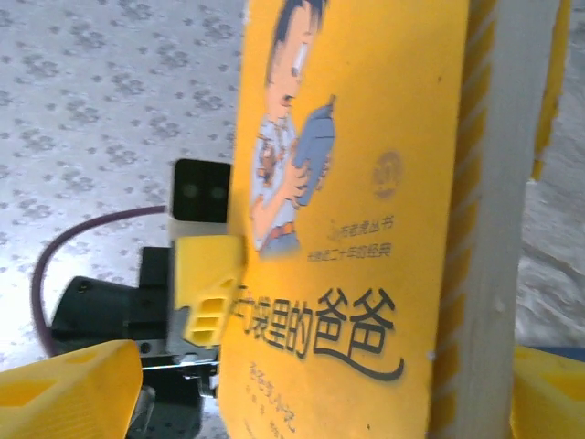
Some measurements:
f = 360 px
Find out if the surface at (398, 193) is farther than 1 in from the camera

yes

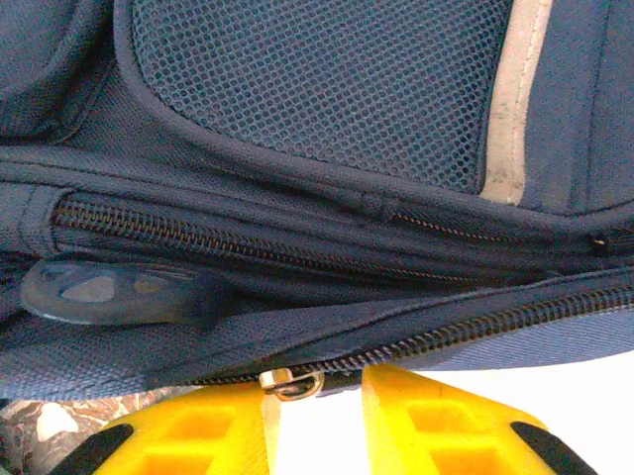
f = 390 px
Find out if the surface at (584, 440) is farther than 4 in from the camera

yes

